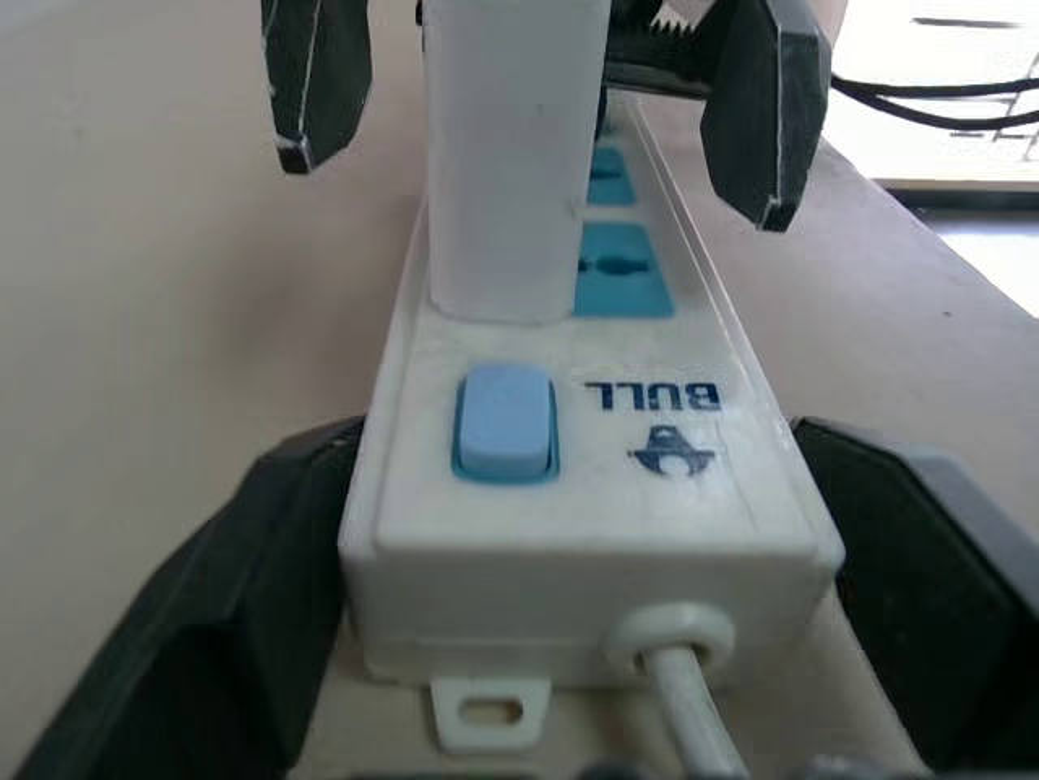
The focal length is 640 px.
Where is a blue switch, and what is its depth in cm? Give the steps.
Pixel: (507, 424)
Opposite edges: (455, 423), (556, 423)
Size in the image = 556 - 455 = 101 px
Actual size: about 1.3 cm
Depth = focal length * actual size / size in the image = 640 * 1.3 / 101 = 8.2 cm
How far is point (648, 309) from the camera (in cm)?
10.6
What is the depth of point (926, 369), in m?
0.150
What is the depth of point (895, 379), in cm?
14.6
